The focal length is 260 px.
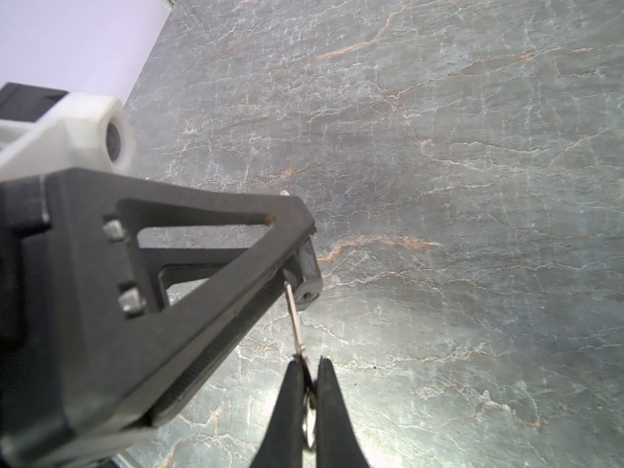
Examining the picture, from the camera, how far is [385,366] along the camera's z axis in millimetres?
234

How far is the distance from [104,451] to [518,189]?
0.301 m

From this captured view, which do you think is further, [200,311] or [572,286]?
[572,286]

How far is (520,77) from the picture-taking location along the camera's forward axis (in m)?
0.258

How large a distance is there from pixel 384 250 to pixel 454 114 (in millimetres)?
152

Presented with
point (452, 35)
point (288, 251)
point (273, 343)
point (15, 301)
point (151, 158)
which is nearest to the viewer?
point (15, 301)

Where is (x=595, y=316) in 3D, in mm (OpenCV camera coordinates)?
(206, 56, 197)

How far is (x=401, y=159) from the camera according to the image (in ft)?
0.914

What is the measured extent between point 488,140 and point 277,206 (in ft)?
0.817

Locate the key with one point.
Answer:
(294, 316)

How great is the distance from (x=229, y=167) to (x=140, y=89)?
0.315m

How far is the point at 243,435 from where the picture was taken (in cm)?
26.1

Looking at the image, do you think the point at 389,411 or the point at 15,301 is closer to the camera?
the point at 15,301

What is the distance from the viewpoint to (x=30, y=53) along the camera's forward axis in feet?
1.351

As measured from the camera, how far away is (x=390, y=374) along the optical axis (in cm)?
23.1

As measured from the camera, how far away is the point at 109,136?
0.406 ft

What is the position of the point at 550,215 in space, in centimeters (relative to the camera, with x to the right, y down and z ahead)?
(19.8, -1.5, 22.1)

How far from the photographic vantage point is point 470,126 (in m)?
0.263
